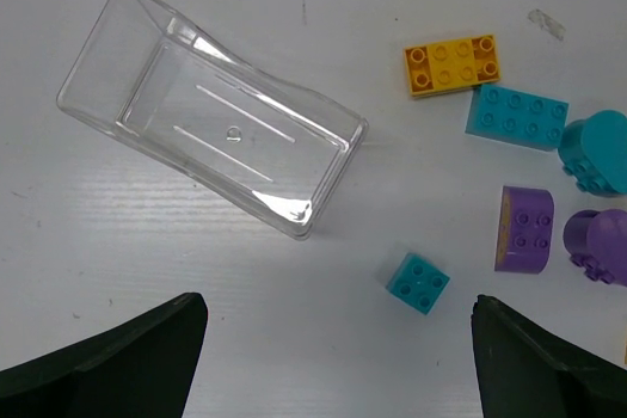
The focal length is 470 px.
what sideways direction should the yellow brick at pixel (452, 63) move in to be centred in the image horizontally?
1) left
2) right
1
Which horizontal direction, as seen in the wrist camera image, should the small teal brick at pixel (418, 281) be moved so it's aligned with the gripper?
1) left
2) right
1
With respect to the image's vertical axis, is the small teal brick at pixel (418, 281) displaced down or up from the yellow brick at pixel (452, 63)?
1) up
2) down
2
